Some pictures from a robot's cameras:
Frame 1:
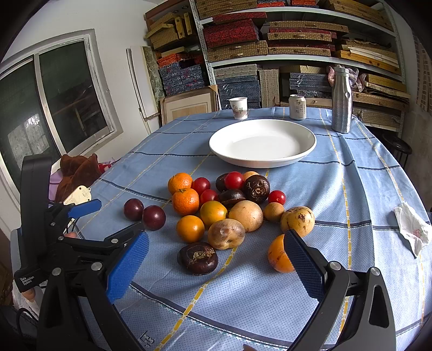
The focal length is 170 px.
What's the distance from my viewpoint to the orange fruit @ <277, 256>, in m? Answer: 0.143 meters.
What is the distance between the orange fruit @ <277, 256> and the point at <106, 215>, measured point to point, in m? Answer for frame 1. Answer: 0.336 meters.
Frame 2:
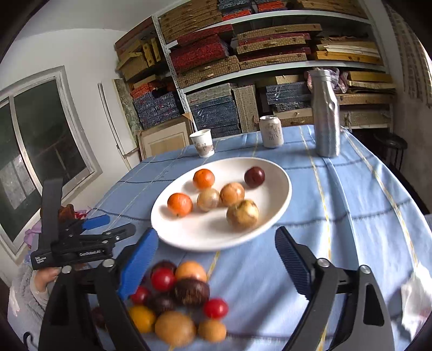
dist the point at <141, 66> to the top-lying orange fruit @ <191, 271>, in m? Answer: 1.774 meters.
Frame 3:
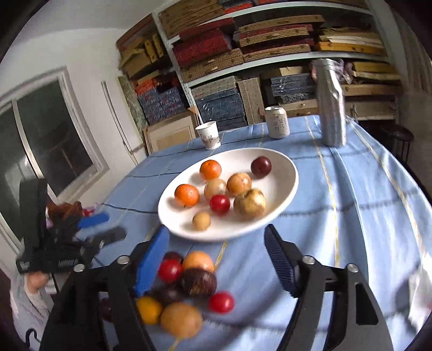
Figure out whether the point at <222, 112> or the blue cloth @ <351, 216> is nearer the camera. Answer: The blue cloth @ <351, 216>.
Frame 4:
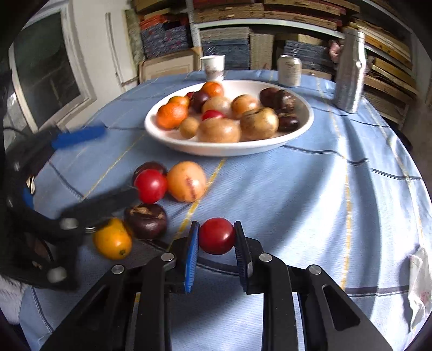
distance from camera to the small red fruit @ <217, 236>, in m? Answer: 0.104 meters.
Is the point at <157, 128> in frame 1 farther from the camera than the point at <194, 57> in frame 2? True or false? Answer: True.
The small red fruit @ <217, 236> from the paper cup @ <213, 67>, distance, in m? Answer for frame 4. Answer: 0.478 meters.
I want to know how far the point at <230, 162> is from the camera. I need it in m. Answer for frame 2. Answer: 0.386 meters.
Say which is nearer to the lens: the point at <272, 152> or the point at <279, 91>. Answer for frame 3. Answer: The point at <272, 152>.
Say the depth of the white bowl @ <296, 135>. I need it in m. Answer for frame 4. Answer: 0.156 meters.
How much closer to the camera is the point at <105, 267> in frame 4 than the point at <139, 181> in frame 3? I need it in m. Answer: 0.419 meters.
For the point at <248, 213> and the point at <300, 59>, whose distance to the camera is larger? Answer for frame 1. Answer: The point at <300, 59>.
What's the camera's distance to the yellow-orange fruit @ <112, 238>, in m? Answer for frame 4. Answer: 0.107 meters.
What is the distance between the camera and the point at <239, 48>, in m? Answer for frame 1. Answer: 1.025 meters.
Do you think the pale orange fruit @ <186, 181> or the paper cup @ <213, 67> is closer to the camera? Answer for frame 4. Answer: The pale orange fruit.
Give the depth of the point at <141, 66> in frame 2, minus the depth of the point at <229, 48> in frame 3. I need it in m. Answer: 0.301 meters.
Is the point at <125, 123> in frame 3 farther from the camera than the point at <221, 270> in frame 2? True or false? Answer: True.
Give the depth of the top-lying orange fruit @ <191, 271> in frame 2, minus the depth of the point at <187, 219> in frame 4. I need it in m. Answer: 0.030 meters.
